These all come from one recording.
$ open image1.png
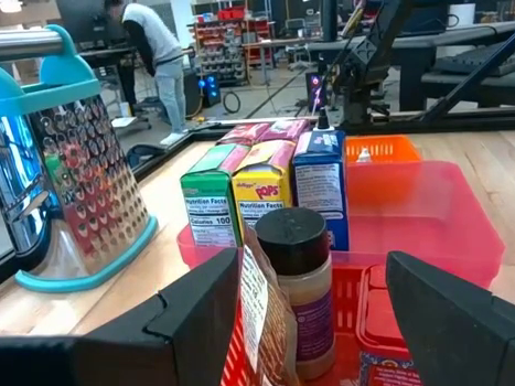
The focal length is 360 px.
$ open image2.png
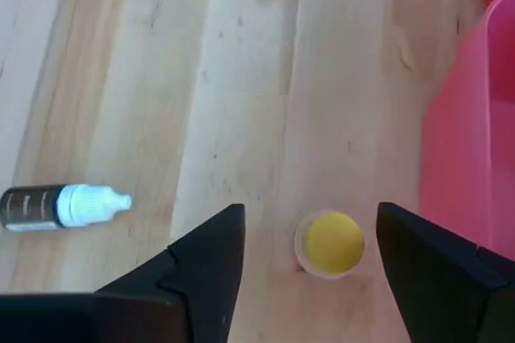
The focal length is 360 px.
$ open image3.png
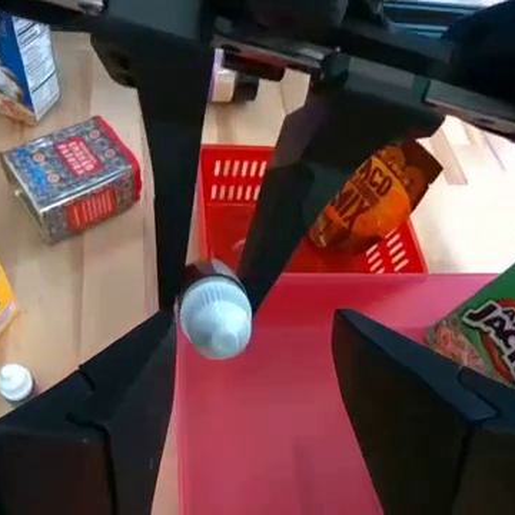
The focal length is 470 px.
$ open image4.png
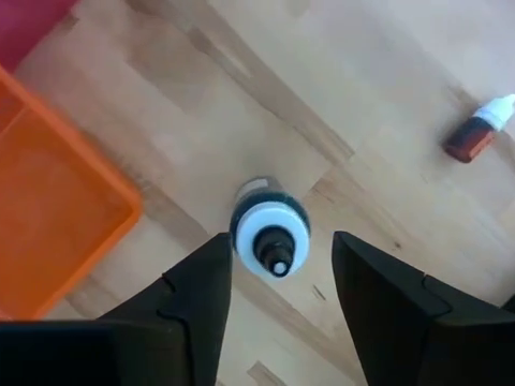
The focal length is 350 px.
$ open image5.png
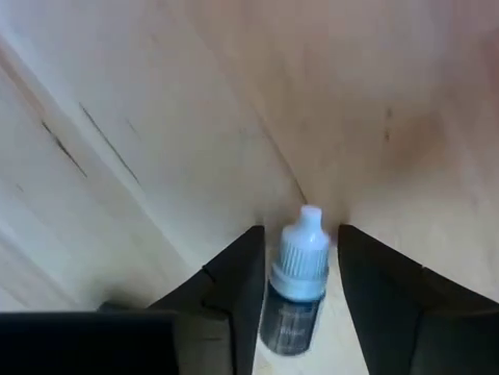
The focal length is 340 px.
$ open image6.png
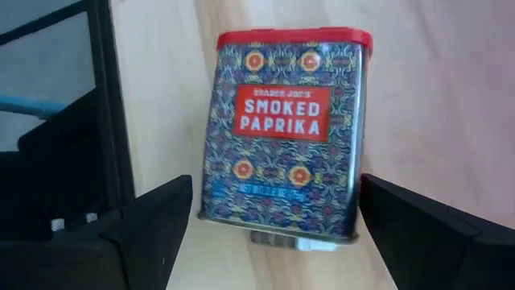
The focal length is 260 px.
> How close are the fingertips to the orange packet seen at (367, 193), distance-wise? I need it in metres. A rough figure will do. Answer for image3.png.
Approx. 0.24 metres.
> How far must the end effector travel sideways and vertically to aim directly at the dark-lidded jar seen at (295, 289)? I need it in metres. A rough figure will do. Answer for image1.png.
Left by 0.00 metres, down by 0.05 metres.
